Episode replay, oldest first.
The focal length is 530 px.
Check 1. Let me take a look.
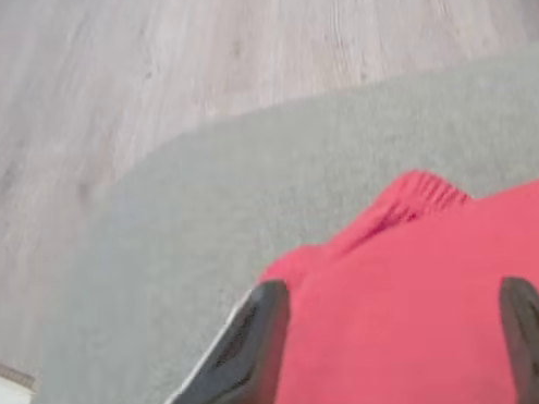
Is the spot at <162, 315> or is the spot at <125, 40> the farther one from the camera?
The spot at <125, 40>
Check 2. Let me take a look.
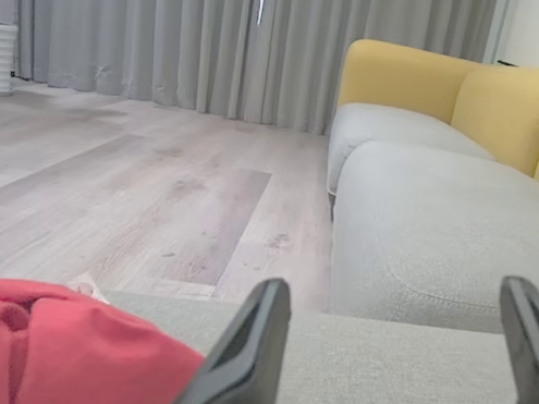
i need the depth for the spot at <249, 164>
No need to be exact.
2569 millimeters
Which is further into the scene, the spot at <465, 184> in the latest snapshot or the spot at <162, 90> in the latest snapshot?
The spot at <162, 90> in the latest snapshot
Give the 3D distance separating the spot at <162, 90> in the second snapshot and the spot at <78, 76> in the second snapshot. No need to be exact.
516 millimeters
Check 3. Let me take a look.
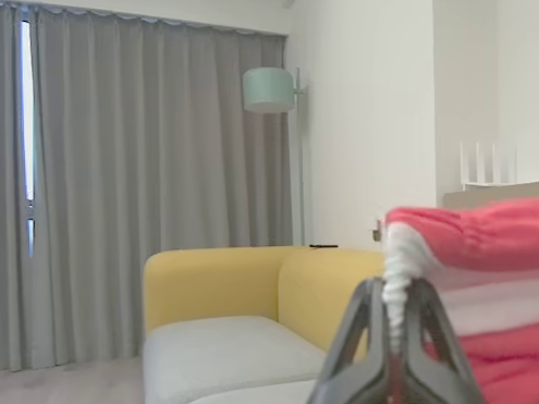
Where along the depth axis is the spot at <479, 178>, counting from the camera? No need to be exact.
1760 millimeters
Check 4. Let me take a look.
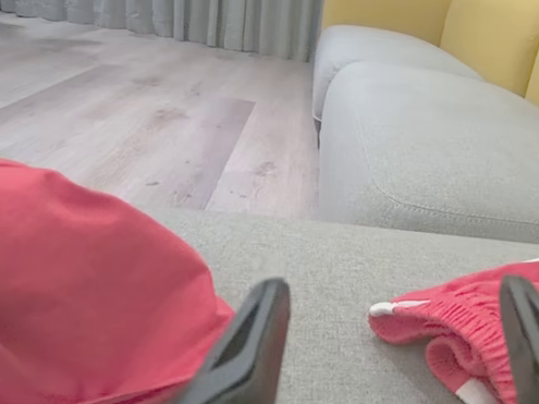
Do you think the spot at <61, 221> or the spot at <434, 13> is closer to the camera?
The spot at <61, 221>
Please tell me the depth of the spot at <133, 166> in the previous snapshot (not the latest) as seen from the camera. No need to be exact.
3454 millimeters
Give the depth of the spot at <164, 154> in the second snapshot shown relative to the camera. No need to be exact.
2528 millimeters
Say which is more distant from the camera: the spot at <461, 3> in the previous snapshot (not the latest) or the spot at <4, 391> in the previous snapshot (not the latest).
The spot at <4, 391> in the previous snapshot (not the latest)
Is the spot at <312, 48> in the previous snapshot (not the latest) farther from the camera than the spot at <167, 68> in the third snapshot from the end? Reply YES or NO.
NO
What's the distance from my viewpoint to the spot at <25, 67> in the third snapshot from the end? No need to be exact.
3812 millimeters
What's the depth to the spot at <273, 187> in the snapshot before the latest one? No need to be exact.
3634 millimeters
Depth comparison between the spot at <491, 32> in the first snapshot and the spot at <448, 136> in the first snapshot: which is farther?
The spot at <491, 32> in the first snapshot
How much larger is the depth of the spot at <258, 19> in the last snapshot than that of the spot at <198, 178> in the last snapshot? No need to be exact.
2067 millimeters
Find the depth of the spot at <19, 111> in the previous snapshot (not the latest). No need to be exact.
3367 millimeters
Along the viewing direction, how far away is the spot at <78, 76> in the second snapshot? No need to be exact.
3807 millimeters
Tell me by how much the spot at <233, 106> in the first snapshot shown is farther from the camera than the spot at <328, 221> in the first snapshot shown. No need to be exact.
677 millimeters
